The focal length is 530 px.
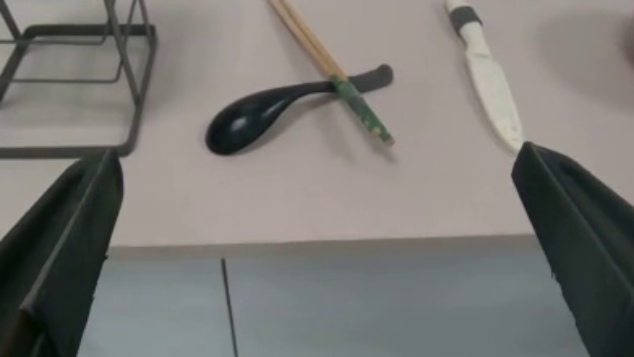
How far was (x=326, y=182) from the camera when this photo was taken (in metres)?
0.37

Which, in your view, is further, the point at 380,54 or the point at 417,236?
the point at 380,54

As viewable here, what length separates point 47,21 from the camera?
0.46m

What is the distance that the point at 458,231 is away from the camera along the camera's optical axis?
1.156ft

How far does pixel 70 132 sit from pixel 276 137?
0.498ft

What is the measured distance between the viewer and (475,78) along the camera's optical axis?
447 millimetres

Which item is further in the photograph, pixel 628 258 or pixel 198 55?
pixel 198 55

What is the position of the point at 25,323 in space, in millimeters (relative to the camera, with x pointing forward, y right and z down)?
(77, -44, 22)

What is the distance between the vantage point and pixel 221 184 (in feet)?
1.19

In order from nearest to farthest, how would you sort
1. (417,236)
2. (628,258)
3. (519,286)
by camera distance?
(628,258) < (417,236) < (519,286)

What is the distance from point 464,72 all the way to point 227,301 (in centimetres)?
27.7

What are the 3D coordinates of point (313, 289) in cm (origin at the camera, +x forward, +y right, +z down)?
(42.0, -0.3, 8.8)

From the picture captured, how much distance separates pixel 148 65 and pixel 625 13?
469mm

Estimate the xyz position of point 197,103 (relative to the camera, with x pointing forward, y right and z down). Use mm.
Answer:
(411, -94, -59)

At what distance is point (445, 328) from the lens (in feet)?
1.72

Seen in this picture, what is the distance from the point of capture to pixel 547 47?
0.50m

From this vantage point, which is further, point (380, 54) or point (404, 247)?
point (380, 54)

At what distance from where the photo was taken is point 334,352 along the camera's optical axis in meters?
0.55

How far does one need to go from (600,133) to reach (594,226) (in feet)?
1.21

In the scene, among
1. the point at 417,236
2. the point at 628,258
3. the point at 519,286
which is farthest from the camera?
the point at 519,286

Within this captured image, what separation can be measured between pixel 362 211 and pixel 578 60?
27.3 centimetres

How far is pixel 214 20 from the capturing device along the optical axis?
1.593 feet

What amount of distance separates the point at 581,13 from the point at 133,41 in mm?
432
